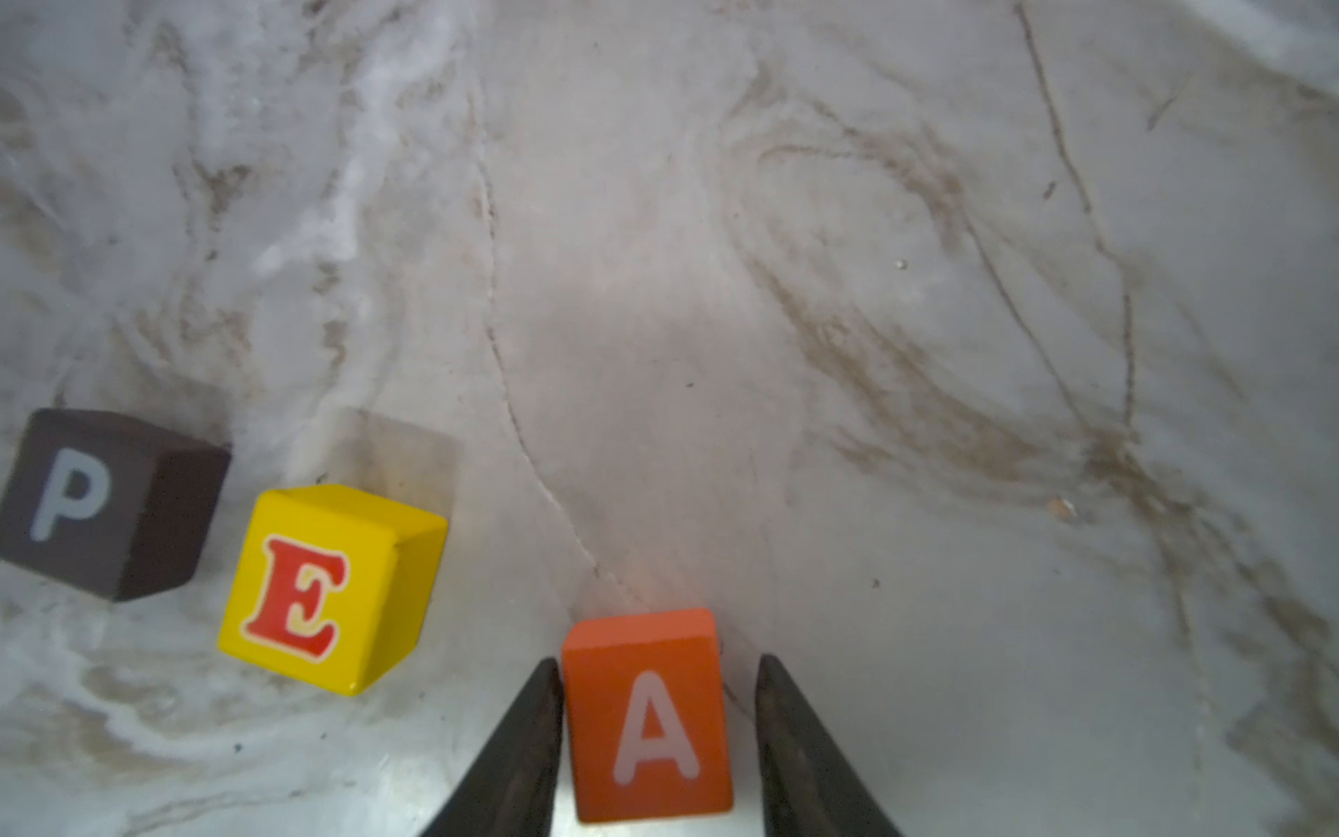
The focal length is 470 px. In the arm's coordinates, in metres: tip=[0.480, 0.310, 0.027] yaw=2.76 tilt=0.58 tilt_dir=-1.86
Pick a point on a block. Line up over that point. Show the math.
Block: at (649, 718)
Going straight down, the gripper lands at: (662, 682)
Offset right in the picture ≈ -0.002 m
Offset up in the picture ≈ -0.001 m
Picture right, in the arm's axes = (cos(yaw), sin(yaw)) = (cos(2.76), sin(2.76)) = (-0.928, 0.372)
Picture up, in the arm's axes = (-sin(yaw), cos(yaw)) = (-0.372, -0.928)
Move = offset right × picture right + offset up × picture up = -0.002 × (-0.928, 0.372) + (-0.001) × (-0.372, -0.928) = (0.002, 0.000) m
Target = tip + move = (0.480, 0.310) + (0.002, 0.000) = (0.482, 0.310) m
Distance to move = √(0.002² + 0.000²) = 0.002 m
Lined up to begin with (within 0.02 m)? 0.002 < 0.02, so yes
